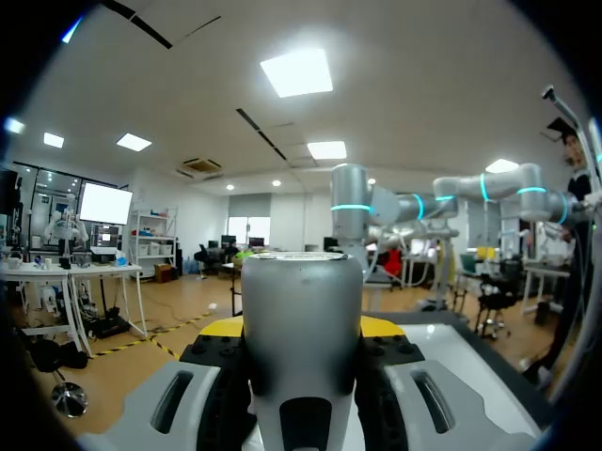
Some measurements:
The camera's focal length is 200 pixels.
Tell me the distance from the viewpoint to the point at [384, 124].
2.3 m

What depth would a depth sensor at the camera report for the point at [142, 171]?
3.3 m

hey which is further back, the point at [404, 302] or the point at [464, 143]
the point at [404, 302]

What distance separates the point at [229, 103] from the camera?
1.9 m

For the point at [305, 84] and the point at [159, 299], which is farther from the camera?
the point at [159, 299]

